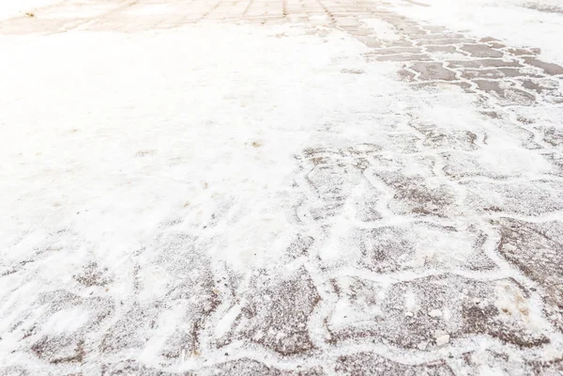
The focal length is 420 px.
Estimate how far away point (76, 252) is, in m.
0.536
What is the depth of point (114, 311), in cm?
45.7
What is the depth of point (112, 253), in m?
0.533
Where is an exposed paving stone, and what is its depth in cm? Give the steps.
Location: (278, 314)
Edges: (223, 344), (313, 285)
Span in pixels = √((313 - 223)² + (344 - 285)²) = 108 px
Actual span ≈ 11.5 cm
Depth = focal length × actual span / span in pixels = 420 × 11.5 / 108 = 44.7 cm
